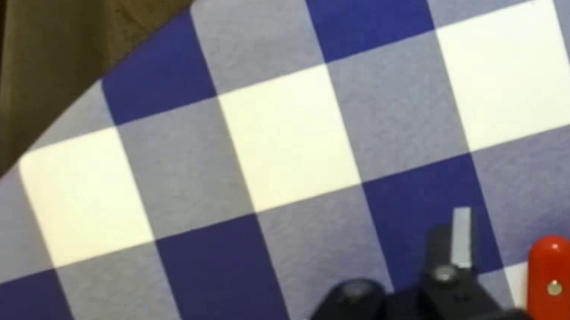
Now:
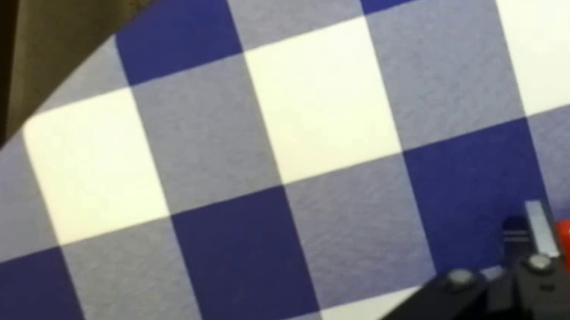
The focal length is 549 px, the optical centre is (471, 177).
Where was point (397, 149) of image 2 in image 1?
[357, 181]
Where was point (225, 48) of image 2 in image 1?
[200, 92]
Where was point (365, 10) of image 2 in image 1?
[326, 59]
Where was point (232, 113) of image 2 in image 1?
[209, 149]
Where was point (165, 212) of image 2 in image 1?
[149, 238]
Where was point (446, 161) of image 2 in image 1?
[400, 192]
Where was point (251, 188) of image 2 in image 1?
[227, 215]
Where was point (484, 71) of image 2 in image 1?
[432, 112]
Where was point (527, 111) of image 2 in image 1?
[471, 147]
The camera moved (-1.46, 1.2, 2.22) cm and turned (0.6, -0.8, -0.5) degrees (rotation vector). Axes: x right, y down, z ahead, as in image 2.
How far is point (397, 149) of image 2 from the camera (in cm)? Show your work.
Same point in image 1: (357, 181)
Lens distortion: small
Corrected for the turn = (357, 181) rotated by (-0.6, 0.8, 0.5) degrees = (365, 186)
Disparity in y = 186 − 149 = 37 px
Pixels from centre = 186 − 177 = 9 px
Depth = (focal length × move down − pixels from centre × move ahead) ÷ disparity = (549 × 1.2 − 9 × 2.22) ÷ 37 = (658.8 − 19.98) ÷ 37 = 638.82 ÷ 37 = 17.3 cm
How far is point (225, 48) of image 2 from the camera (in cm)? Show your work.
Same point in image 1: (200, 92)
Lens distortion: small
Corrected for the turn = (200, 92) rotated by (-0.6, 0.8, 0.5) degrees = (211, 96)
Disparity in y = 96 − 48 = 48 px
Pixels from centre = 96 − 177 = -81 px
Depth = (focal length × move down − pixels from centre × move ahead) ÷ disparity = (549 × 1.2 − (-81) × 2.22) ÷ 48 = (658.8 − (-179.82)) ÷ 48 = 838.62 ÷ 48 = 17.5 cm
